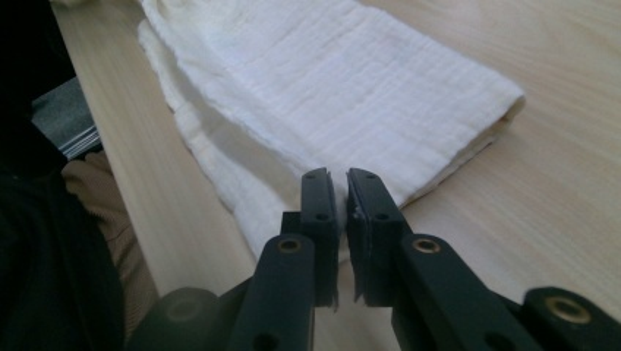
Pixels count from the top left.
### the depth at the cloth located at 330,81?
About 7.3 inches from the camera.

### distance from camera to the surface at 538,104?
About 6.1 inches.

### Distance between the cloth located at 330,81 and the surface at 399,287 please
5.5 inches or so.

### Camera-to-surface at 569,138 range?
It's roughly 5.6 inches from the lens.

### Distance, the surface at 569,138 to the surface at 538,104?
Roughly 0.9 inches in a straight line.

### Tell me the depth offset from the surface at 399,287 to the surface at 384,138.
About 3.2 inches.

### I'd like the distance from the camera to the surface at 567,63.
Estimated at 6.4 inches.

